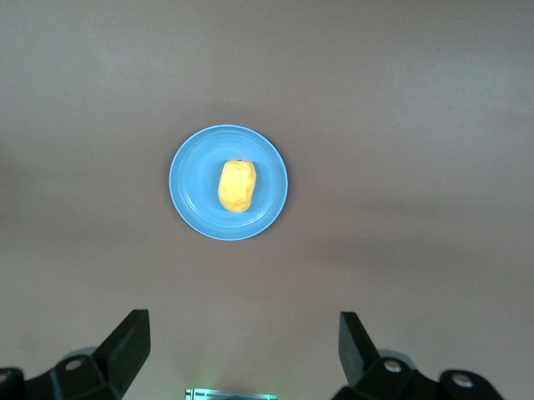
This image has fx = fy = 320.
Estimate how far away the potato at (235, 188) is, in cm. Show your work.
Actual span ≈ 8.5 cm
Edges: (231, 210), (242, 160)
Apparent span = √((242 − 231)² + (210 − 160)²) = 51 px
Depth = focal length × actual span ÷ apparent span = 320 × 8.5 ÷ 51 = 53.3 cm
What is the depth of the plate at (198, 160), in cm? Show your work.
Actual span ≈ 19.9 cm
Edges: (169, 182), (287, 182)
Apparent span = 287 − 169 = 118 px
Depth = focal length × actual span ÷ apparent span = 320 × 19.9 ÷ 118 = 54.0 cm
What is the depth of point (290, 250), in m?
0.597
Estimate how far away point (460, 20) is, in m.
0.501
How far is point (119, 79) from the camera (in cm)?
52.2
